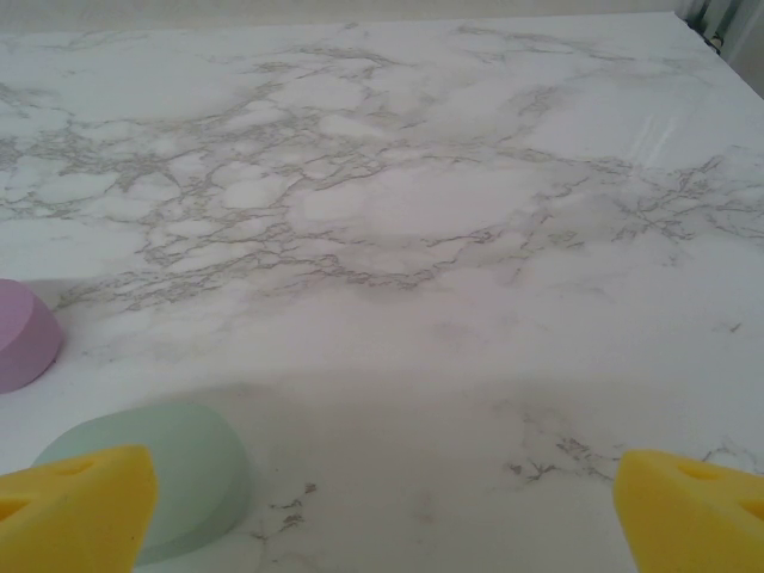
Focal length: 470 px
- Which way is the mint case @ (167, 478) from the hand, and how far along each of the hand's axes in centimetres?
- Relative to the jaws and in their own frame, the mint case @ (167, 478) is 5.9 centimetres to the left, 3.0 centimetres down and 2.4 centimetres forward.
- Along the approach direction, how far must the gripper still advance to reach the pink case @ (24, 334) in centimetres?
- The gripper's remaining advance to be level with the pink case @ (24, 334) is 6.9 centimetres.
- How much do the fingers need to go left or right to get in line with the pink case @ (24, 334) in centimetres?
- The left/right displacement of the pink case @ (24, 334) relative to the tool tip is 12.5 centimetres to the left.
